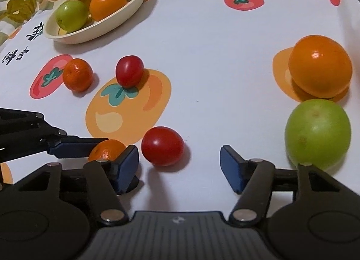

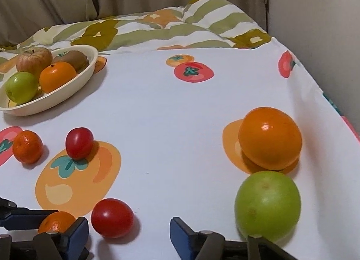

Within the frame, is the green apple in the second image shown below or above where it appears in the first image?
below
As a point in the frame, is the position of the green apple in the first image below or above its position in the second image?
above
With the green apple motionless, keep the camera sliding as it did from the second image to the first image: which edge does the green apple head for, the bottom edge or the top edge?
the top edge
